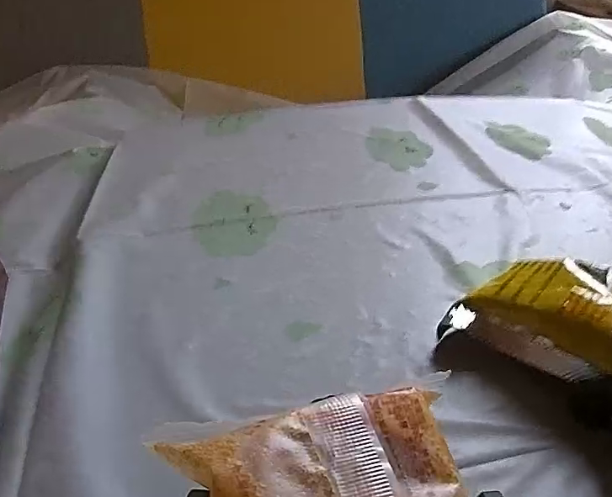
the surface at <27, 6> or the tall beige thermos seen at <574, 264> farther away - tall beige thermos not found
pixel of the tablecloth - <356, 212>
